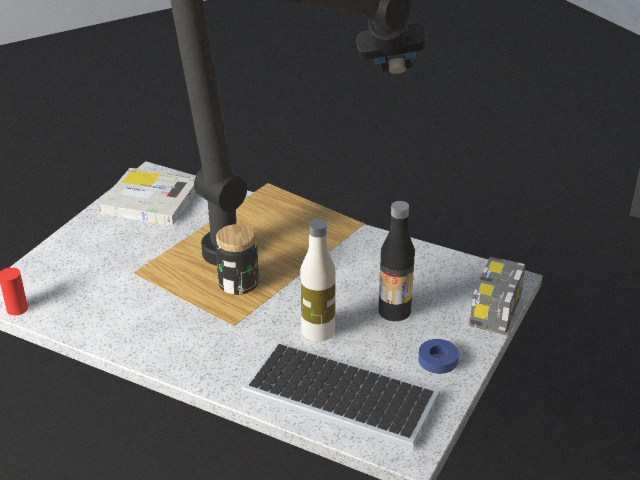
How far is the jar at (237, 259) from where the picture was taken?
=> 5.8 ft
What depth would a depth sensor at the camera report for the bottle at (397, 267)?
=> 5.6 ft
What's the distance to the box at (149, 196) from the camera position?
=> 6.8 ft
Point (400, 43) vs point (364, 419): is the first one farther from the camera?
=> yes
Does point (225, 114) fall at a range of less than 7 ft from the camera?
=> no
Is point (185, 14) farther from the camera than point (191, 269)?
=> no
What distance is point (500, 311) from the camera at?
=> 5.6 ft
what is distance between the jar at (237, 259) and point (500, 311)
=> 1.6 ft
